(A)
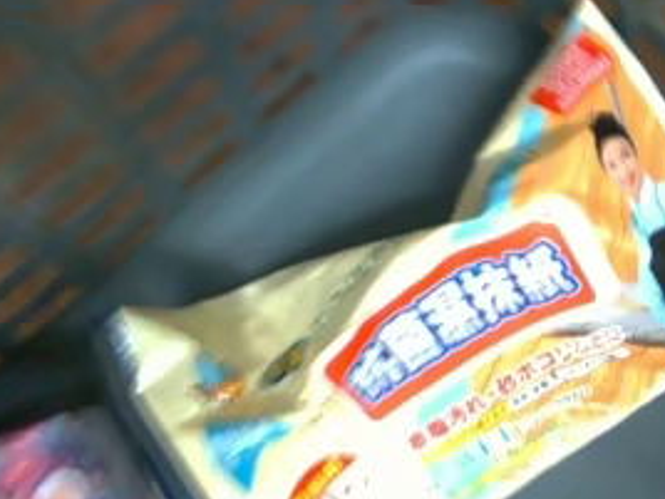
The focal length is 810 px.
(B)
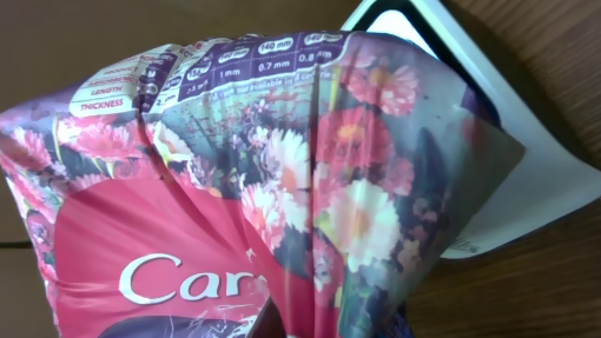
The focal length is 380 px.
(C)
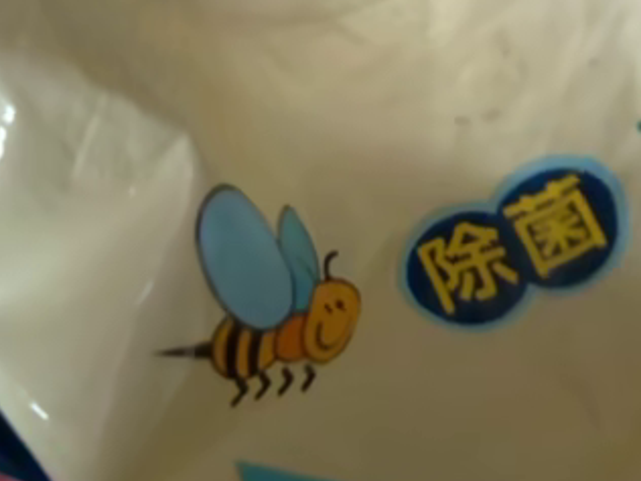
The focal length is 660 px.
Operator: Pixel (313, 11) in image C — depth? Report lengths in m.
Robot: 0.129 m, roughly.
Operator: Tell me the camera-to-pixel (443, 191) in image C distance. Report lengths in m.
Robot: It's roughly 0.130 m from the lens.
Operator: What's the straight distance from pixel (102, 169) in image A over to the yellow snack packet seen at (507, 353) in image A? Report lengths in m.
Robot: Approximately 0.132 m.
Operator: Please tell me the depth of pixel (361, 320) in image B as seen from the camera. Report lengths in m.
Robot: It's about 0.071 m away.
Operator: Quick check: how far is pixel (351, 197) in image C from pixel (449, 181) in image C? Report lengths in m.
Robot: That's roughly 0.019 m.
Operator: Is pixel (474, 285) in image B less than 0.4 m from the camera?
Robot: Yes.
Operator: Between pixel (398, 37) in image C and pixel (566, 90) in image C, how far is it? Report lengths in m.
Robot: Somewhere around 0.033 m.
